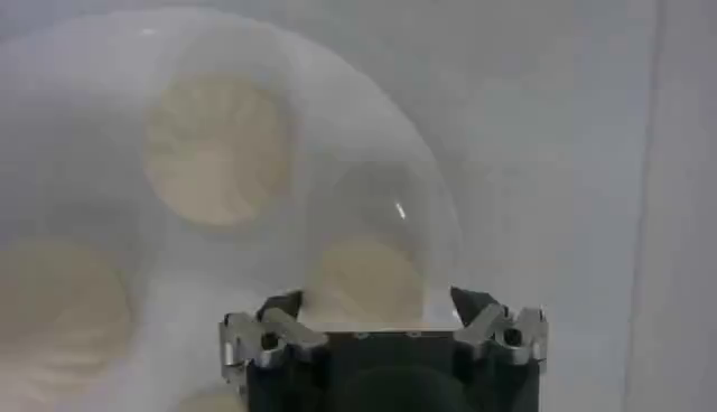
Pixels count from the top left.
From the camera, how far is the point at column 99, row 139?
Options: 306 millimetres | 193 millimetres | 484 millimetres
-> 193 millimetres
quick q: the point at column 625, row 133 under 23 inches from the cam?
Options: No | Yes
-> Yes
